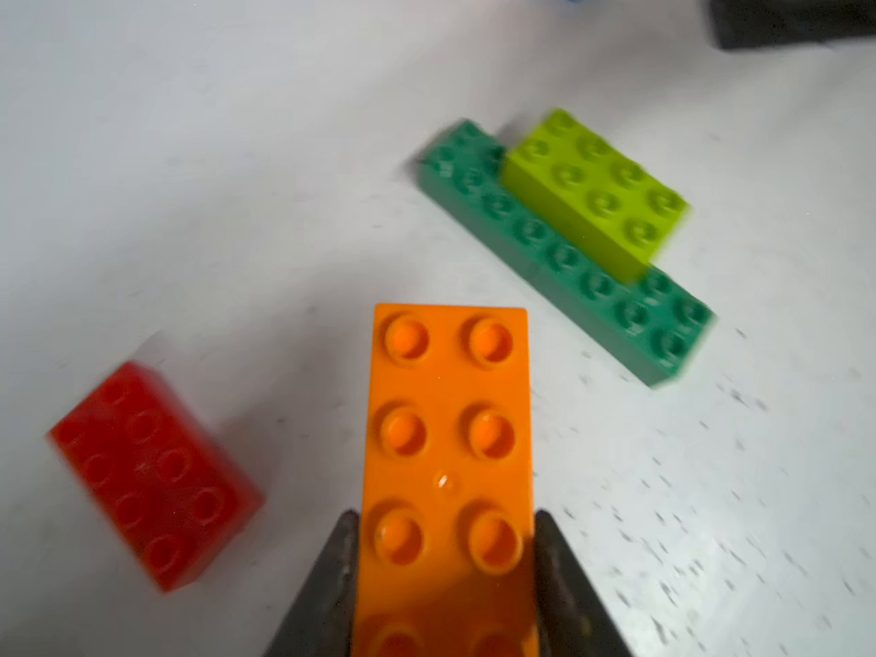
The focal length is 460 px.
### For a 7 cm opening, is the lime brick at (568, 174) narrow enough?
yes

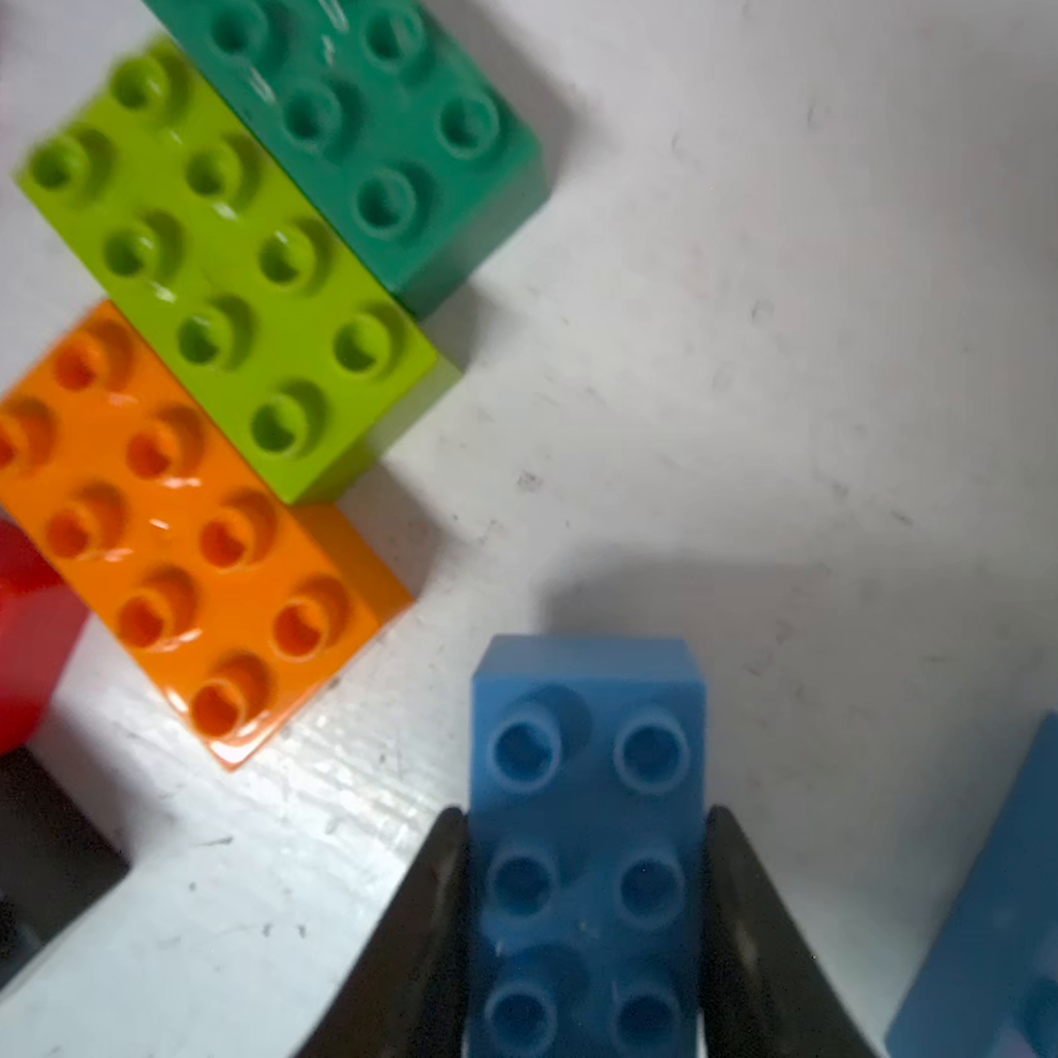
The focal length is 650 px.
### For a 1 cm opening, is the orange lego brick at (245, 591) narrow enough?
no

